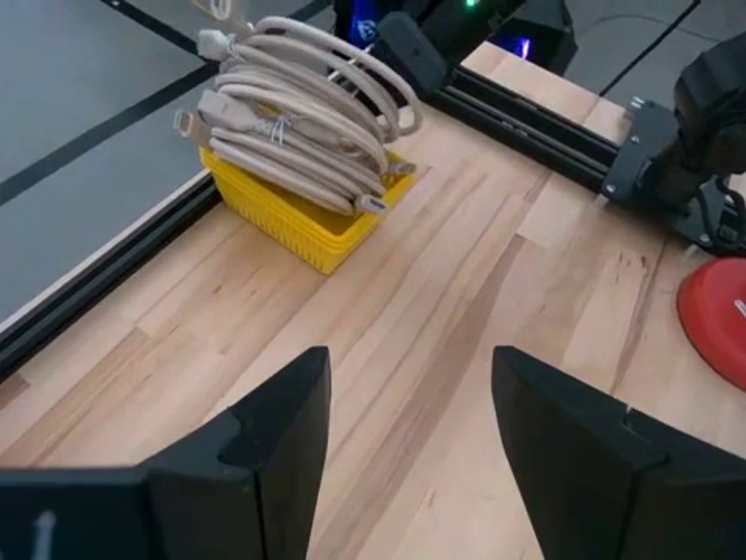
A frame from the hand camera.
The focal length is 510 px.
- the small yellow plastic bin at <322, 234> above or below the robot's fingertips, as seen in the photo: above
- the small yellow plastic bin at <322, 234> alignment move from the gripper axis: 49 mm to the left / 44 mm down
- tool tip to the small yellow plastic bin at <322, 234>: 303 mm
